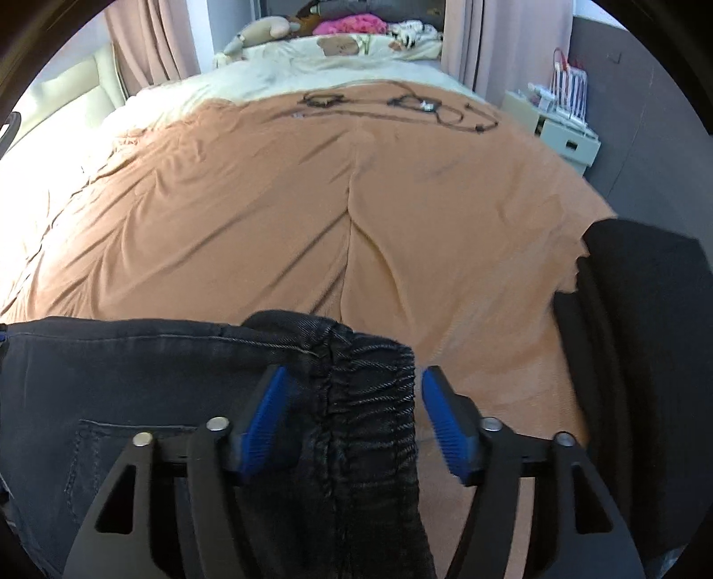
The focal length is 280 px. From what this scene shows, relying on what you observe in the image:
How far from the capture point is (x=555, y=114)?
0.900 m

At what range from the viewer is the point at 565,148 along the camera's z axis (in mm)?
925

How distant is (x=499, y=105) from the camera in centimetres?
109.2

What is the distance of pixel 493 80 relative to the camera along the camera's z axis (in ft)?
3.212

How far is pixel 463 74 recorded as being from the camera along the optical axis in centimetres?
100.0

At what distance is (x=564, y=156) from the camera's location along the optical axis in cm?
95.1
